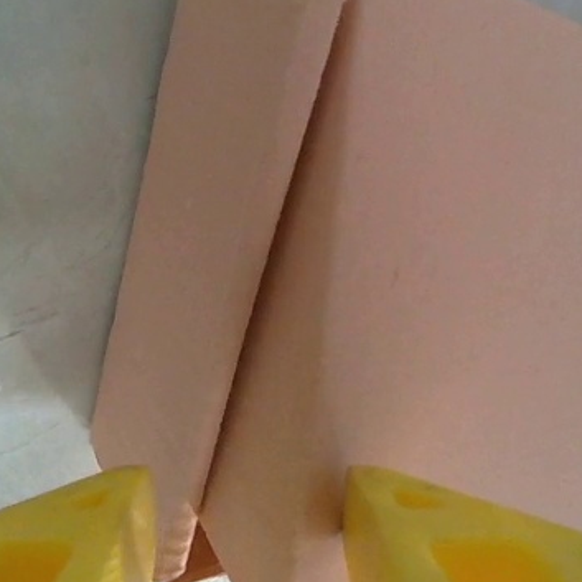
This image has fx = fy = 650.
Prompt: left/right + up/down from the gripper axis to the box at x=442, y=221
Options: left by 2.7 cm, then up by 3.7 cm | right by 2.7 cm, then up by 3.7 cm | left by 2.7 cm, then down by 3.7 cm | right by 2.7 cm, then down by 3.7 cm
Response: right by 2.7 cm, then up by 3.7 cm

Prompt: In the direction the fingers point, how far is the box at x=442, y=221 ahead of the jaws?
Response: 1.6 cm

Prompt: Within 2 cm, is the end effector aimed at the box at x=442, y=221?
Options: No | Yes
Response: No

